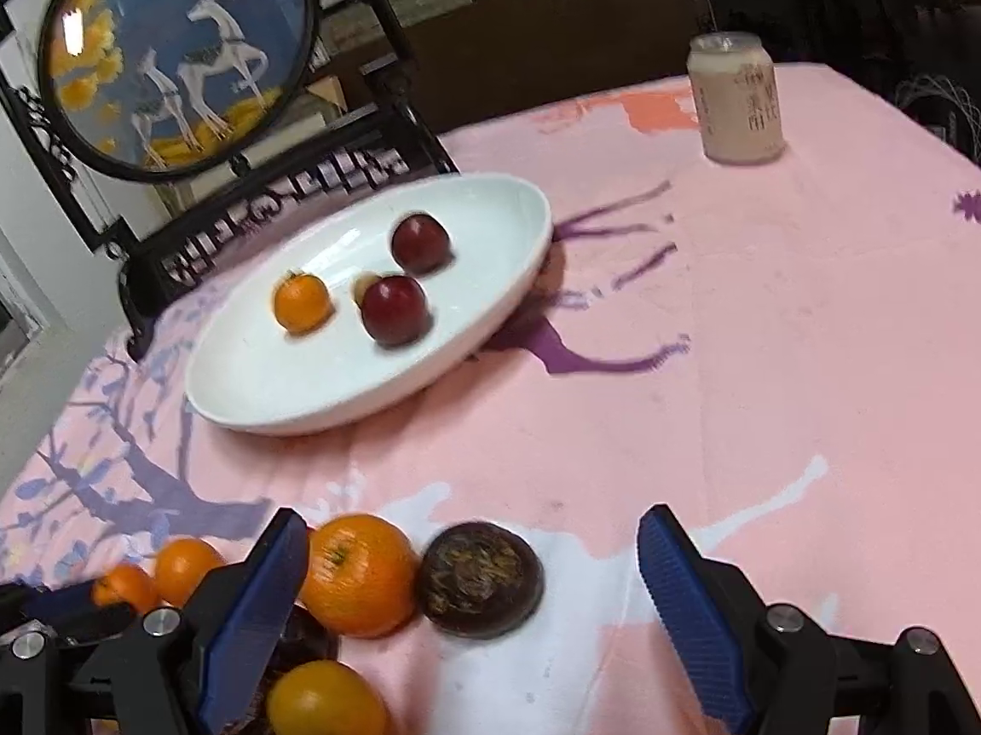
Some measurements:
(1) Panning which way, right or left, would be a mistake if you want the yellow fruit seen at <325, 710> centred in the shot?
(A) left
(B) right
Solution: B
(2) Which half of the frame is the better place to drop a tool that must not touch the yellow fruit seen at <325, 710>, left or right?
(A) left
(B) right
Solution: B
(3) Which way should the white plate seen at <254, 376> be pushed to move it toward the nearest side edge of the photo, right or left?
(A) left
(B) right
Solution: A
